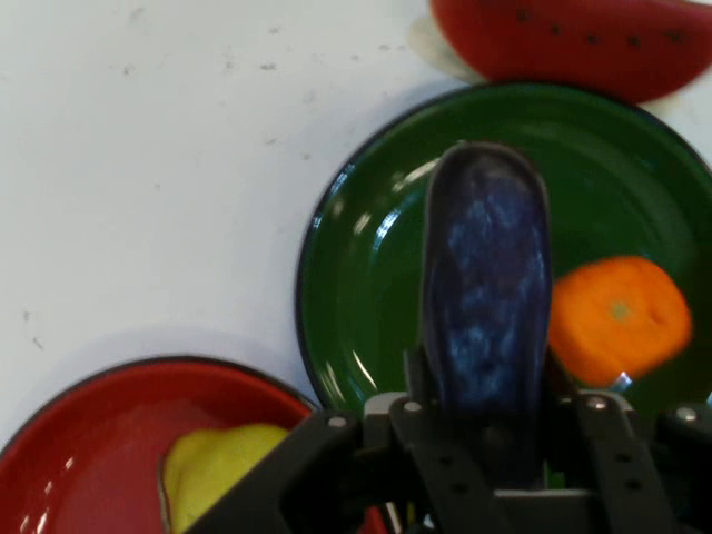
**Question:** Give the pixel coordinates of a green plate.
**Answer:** (368, 279)

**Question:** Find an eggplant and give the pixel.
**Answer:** (484, 289)

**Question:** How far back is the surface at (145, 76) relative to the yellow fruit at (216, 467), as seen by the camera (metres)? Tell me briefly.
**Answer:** 0.115 metres, approximately.

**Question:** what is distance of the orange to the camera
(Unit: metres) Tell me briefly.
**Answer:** Close to 0.310 metres.

